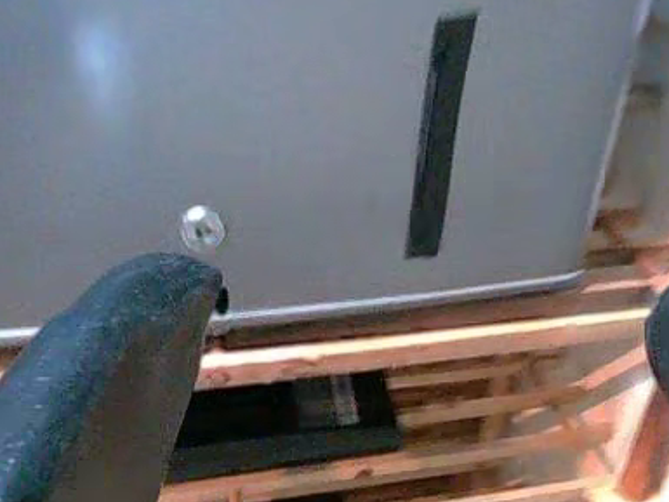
(1) please estimate depth for the surface at [266, 304]
Report lengths in centimeters. Leave out the unit.
Solution: 35.1
(2) The small round lock at [197, 228] to the surface at [662, 202], how far (centimeters)? Leave out the unit.
Solution: 29.8
(3) Which object has the greater depth, the surface at [662, 202] or the surface at [223, 237]?
Solution: surface at [662, 202]
(4) I'm wondering how far the surface at [200, 235] is from the surface at [377, 247]. Report lengths in centimeters. Leave out the unit.
Solution: 8.6
(5) Of the surface at [141, 412] and the surface at [377, 247], which one is farther from the camera?
Solution: surface at [377, 247]
(6) How far back from the lens is the small round lock at [197, 228] (centimeters)? Leave out the unit.
Solution: 32.1
(7) What's the depth of the surface at [195, 221] in this frame (centimeters)? Leave out the unit.
Solution: 32.0
